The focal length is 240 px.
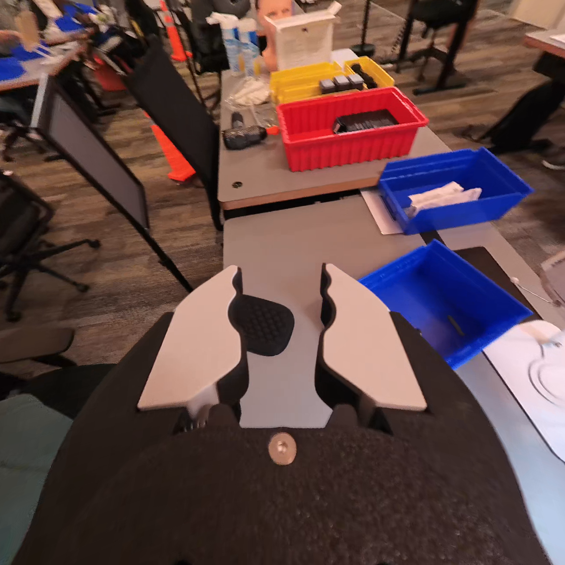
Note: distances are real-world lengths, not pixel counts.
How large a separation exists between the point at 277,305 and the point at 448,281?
390 millimetres

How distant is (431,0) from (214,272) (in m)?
3.89

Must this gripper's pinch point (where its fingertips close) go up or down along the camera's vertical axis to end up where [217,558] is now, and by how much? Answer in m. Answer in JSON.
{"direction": "down", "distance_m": 0.051}

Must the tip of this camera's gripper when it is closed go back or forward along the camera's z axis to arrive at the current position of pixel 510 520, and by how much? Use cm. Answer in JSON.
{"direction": "back", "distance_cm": 10.1}

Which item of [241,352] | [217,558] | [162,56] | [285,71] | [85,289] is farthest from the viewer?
[85,289]

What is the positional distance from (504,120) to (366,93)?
194.7 cm

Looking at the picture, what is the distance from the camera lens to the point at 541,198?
1642 mm

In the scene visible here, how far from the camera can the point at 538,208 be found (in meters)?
1.59

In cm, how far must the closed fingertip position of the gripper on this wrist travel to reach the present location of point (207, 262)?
158.2

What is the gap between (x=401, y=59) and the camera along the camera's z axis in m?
3.07

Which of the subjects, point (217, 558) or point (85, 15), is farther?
point (85, 15)

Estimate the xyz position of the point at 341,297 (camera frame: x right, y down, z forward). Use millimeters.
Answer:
(25, 7, 100)

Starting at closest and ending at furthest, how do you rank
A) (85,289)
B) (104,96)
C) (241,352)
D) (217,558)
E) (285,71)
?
(217,558) → (241,352) → (285,71) → (85,289) → (104,96)

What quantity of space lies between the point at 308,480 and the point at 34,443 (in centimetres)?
64.6

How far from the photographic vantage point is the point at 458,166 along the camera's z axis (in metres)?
0.72

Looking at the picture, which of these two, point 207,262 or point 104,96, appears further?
point 104,96

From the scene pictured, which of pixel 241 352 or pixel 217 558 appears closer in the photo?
pixel 217 558

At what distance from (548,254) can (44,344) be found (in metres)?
2.34

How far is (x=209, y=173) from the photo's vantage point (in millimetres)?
1001

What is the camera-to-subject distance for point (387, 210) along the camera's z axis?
724 millimetres

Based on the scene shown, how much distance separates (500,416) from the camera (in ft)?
1.38

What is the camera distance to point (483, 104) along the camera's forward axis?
2.41 meters

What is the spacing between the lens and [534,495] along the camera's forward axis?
0.36 m

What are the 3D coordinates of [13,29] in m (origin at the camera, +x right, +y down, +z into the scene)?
(-3.107, -2.920, 2.737)

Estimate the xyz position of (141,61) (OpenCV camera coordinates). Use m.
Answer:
(-0.464, -0.731, 0.784)

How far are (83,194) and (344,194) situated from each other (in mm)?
2631

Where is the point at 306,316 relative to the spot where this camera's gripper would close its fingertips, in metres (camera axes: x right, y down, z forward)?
(0.058, 0.088, 0.419)
